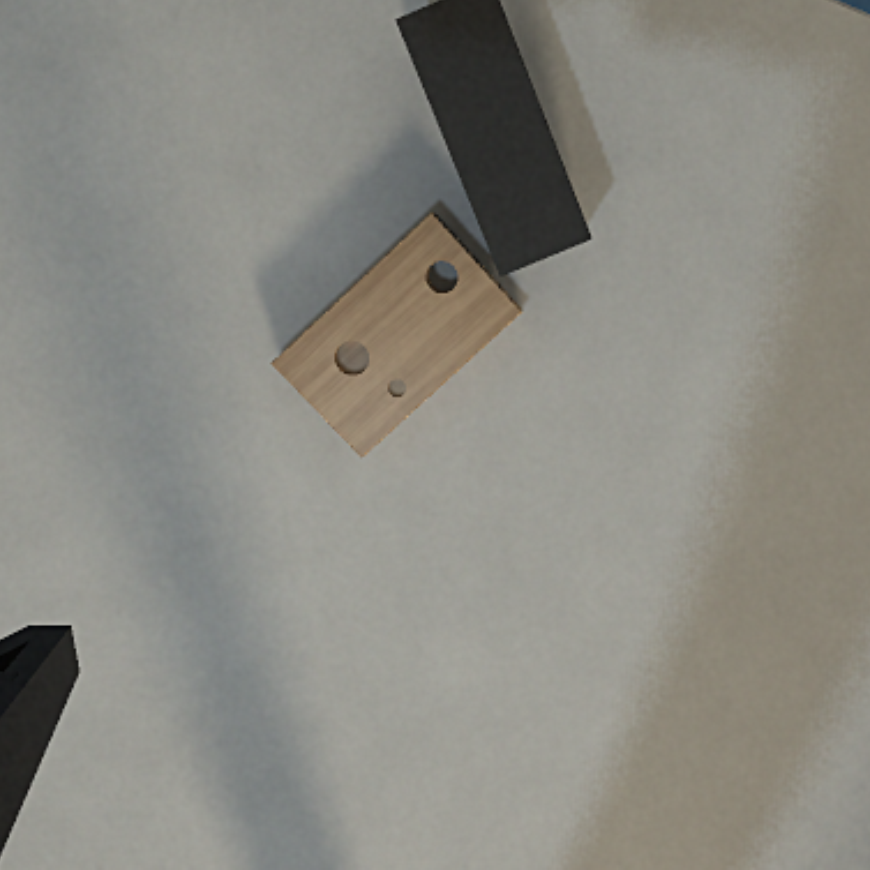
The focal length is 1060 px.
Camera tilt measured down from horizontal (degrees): 78
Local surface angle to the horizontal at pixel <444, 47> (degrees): 0
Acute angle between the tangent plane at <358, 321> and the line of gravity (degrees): 90
